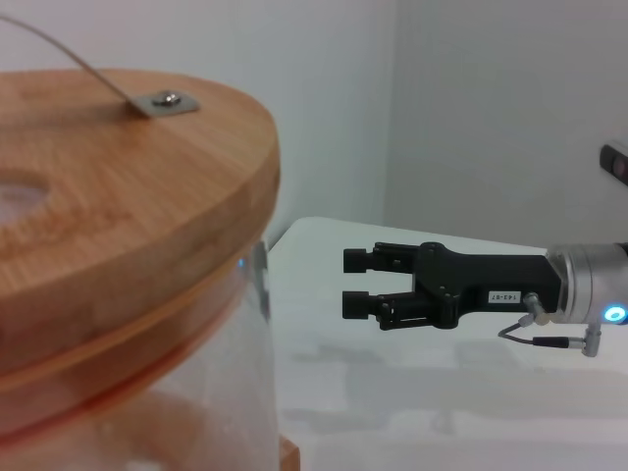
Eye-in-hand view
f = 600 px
Q1. distance camera the spot at pixel <55, 28>
A1. approx. 37.4 cm

Q2. nearer the camera? the spot at pixel <445, 102> or the spot at pixel <24, 337>
A2. the spot at pixel <24, 337>

Q3. what is distance of the spot at pixel <89, 174> to the camera
A3. approx. 11.1 cm

Q4. Along the viewing direction, how far away is the spot at pixel <69, 271>?
A4. approx. 8.1 cm

Q5. how far away is the spot at pixel <166, 183> from the camera in this shot
A5. approx. 10.6 cm

Q6. Checking: how far is the spot at pixel <461, 192> from my camera right now?
A6. approx. 111.3 cm

Q7. For the log: distance between the spot at pixel <461, 192> and the spot at pixel <89, 174>?
A7. approx. 105.7 cm

